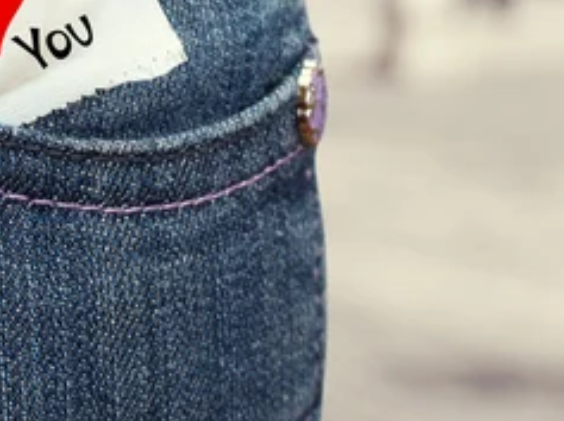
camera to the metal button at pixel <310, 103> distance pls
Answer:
From where the picture was taken, the metal button at pixel <310, 103> is about 23.0 inches away.
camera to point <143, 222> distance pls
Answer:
From where the picture was taken, point <143, 222> is about 21.4 inches away.
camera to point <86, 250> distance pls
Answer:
From where the picture was taken, point <86, 250> is about 21.2 inches away.
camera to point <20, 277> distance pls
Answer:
From where the picture was taken, point <20, 277> is about 21.0 inches away.
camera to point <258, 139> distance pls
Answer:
From where the picture was taken, point <258, 139> is about 22.3 inches away.
